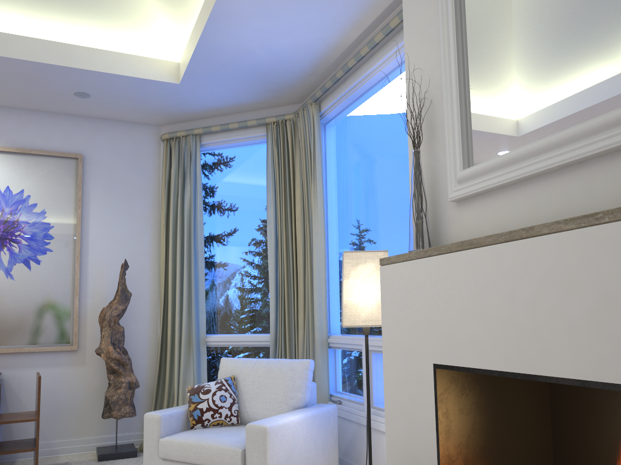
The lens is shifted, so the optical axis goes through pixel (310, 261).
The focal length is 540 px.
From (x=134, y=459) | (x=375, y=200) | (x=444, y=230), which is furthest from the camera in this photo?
(x=134, y=459)

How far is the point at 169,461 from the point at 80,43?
2.64 metres

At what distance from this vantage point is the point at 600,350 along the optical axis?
1.11 meters

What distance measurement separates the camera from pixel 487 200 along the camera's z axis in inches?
61.8

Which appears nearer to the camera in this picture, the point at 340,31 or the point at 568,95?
the point at 568,95

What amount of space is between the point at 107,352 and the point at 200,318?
685 mm

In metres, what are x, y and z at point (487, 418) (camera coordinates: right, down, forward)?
(0.55, 0.49, 1.68)

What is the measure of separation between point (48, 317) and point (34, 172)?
1066mm

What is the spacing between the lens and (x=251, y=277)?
4.01 meters

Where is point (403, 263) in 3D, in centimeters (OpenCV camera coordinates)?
(31, 1, 178)

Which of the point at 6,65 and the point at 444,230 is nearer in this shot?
the point at 444,230

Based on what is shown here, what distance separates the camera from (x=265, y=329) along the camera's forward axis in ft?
12.9

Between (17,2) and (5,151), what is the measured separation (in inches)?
43.4

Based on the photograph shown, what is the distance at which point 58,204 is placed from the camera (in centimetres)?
396

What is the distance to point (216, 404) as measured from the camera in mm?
2898

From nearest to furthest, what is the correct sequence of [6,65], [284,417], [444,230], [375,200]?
[444,230]
[284,417]
[375,200]
[6,65]

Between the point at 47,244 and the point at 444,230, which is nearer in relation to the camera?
the point at 444,230

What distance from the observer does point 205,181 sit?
423 centimetres

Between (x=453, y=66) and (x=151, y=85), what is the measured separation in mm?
2503

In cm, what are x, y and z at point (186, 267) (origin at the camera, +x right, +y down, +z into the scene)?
(-93, 5, 403)

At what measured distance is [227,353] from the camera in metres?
3.96

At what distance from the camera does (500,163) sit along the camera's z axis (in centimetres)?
148

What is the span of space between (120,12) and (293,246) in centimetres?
186
